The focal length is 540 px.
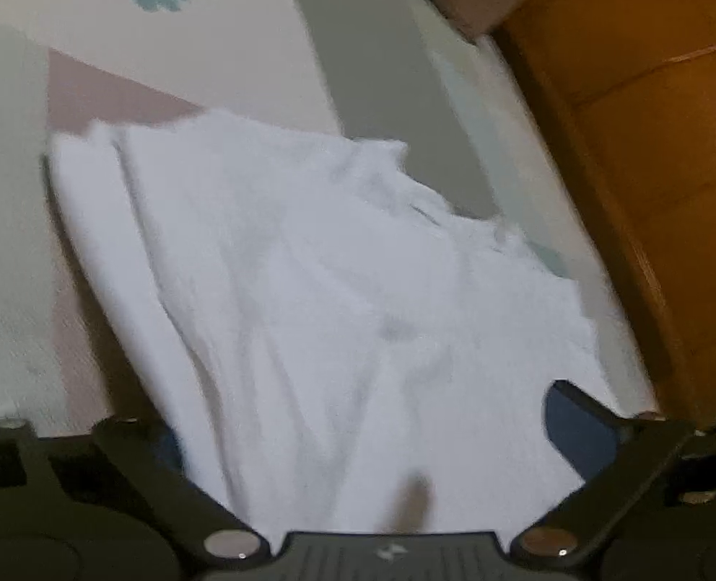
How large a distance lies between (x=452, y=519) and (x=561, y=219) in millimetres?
631

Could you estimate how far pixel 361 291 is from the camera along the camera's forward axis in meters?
0.203

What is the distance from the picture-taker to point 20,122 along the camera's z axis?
12.5cm

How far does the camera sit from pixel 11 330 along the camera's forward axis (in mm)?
104

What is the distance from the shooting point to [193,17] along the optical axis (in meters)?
0.217

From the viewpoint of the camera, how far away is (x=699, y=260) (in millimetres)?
796

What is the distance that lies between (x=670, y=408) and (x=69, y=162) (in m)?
0.930

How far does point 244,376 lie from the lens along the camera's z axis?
0.128 metres

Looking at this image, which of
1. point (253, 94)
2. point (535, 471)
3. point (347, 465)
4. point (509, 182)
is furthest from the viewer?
point (509, 182)

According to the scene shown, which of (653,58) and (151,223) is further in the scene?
(653,58)

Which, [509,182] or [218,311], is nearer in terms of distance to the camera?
[218,311]

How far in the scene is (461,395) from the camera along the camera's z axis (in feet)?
0.789

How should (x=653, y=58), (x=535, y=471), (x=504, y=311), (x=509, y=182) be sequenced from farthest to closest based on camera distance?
(x=653, y=58), (x=509, y=182), (x=504, y=311), (x=535, y=471)

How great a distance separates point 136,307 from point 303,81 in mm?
197

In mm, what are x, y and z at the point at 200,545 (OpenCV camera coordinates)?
(-22, 34, 65)

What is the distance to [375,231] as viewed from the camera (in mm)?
245

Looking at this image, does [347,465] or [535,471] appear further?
[535,471]

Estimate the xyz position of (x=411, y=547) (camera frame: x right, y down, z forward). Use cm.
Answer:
(0.6, 3.3, 6.3)

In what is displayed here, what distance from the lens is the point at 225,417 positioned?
0.114 meters

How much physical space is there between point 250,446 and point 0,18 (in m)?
0.148

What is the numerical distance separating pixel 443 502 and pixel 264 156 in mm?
149

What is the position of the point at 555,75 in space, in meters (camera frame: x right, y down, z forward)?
(0.391, -0.428, 0.967)

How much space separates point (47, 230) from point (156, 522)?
8.7 cm
